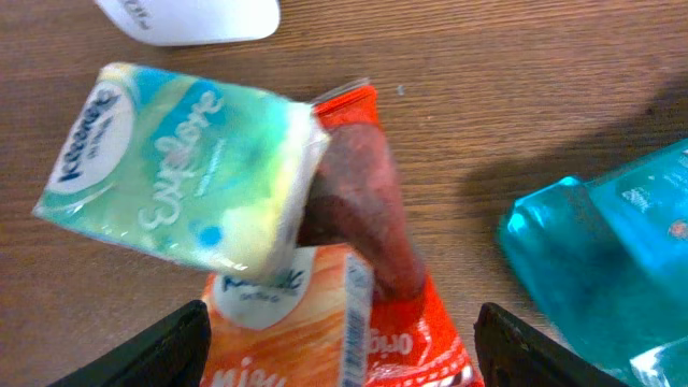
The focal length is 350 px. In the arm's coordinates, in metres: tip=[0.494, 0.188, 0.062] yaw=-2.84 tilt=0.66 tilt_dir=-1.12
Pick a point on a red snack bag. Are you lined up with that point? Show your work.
Red snack bag: pixel (355, 209)
Where the gripper would land, going straight down: (340, 319)
Offset right in the image ≈ 0.003 m
Offset up in the image ≈ 0.034 m
Image right, in the arm's axes = (cos(yaw), sin(yaw)) = (cos(-2.84), sin(-2.84)) = (-0.955, -0.297)
Image up, in the arm's axes = (-sin(yaw), cos(yaw)) = (0.297, -0.955)
Move = offset right × image right + offset up × image up = 0.003 × (-0.955, -0.297) + 0.034 × (0.297, -0.955) = (0.007, -0.033) m
Target = tip + move = (0.494, 0.188) + (0.007, -0.033) = (0.501, 0.155) m
Distance to move = √(0.007² + (-0.033)²) = 0.034 m
Lined up (within 0.02 m)? 0.034 ≥ 0.02, so no
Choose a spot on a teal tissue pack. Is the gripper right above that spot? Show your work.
Teal tissue pack: pixel (191, 151)
Where the gripper would land, going straight down: (340, 319)
Offset right in the image ≈ -0.039 m
Offset up in the image ≈ 0.045 m
Image right, in the arm's axes = (cos(yaw), sin(yaw)) = (cos(-2.84), sin(-2.84)) = (-0.955, -0.297)
Image up, in the arm's axes = (-sin(yaw), cos(yaw)) = (0.297, -0.955)
Move = offset right × image right + offset up × image up = -0.039 × (-0.955, -0.297) + 0.045 × (0.297, -0.955) = (0.051, -0.031) m
Target = tip + move = (0.494, 0.188) + (0.051, -0.031) = (0.545, 0.157) m
Distance to move = √(0.051² + (-0.031)²) = 0.060 m
Lined up (within 0.02 m)? 0.060 ≥ 0.02, so no
